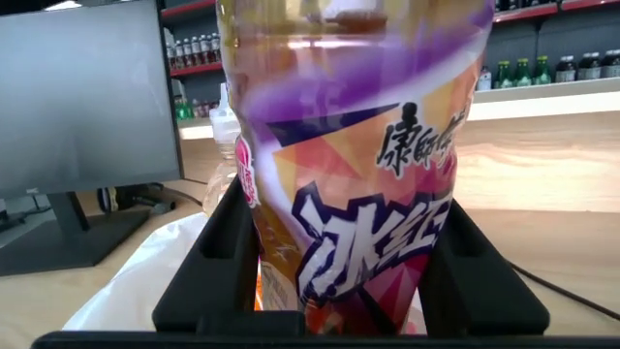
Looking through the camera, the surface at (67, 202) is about 0.560 m away.
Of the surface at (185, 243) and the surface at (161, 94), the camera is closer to the surface at (185, 243).
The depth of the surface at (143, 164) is 0.512 m.
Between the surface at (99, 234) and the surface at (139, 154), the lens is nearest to the surface at (139, 154).
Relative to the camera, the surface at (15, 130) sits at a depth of 0.551 m.
